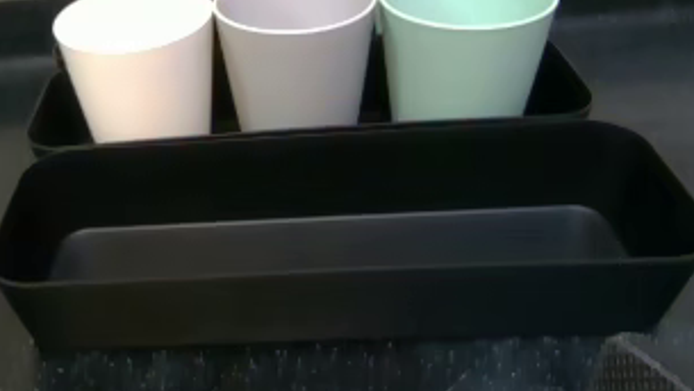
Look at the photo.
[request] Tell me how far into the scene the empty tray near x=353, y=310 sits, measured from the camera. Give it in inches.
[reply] The empty tray near x=353, y=310 sits about 10.8 in away.
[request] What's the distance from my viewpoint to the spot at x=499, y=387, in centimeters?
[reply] 28.4 cm from the camera.
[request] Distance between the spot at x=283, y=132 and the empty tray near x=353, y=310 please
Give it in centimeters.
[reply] Looks like 8.7 cm.
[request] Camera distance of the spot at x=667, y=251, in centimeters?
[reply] Its depth is about 30.0 cm.
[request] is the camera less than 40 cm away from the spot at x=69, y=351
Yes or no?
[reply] Yes.
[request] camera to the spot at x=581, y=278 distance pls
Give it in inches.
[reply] I'd estimate 10.7 in.
